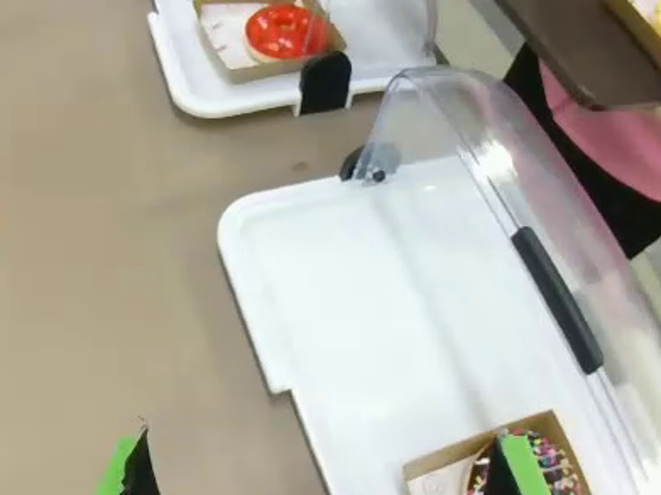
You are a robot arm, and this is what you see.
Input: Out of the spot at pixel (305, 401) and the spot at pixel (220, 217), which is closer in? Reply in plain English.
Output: It's the spot at pixel (305, 401).
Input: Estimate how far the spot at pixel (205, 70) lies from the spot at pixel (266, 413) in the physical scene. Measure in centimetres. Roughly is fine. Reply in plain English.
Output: It comes to 38 cm.
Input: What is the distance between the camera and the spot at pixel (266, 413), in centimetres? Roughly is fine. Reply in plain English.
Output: About 47 cm from the camera.
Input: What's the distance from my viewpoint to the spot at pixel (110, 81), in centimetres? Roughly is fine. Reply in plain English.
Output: It's roughly 63 cm from the lens.
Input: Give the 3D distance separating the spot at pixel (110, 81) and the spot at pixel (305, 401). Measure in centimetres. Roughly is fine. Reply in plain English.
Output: About 41 cm.
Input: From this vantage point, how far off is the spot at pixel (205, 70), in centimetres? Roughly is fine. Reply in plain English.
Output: Looks like 65 cm.
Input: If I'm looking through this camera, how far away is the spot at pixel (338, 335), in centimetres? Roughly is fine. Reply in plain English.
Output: About 50 cm.
